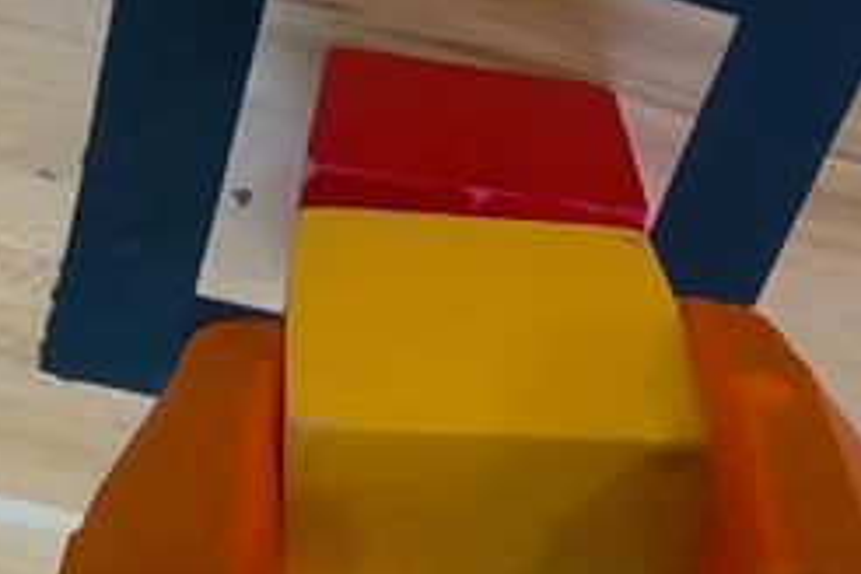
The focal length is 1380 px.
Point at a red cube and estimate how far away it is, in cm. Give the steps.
Pixel: (474, 141)
Edges: (314, 127), (631, 151)
Apparent size = sqrt((631 - 314)^2 + (151 - 127)^2) = 318 px
Actual size ≈ 3.9 cm
Distance = focal length * actual size / apparent size = 1380 * 3.9 / 318 = 16.9 cm
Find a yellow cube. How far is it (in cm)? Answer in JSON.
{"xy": [488, 425], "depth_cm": 12.2}
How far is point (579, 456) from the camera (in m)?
0.122
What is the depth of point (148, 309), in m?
0.209
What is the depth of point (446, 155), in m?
0.158
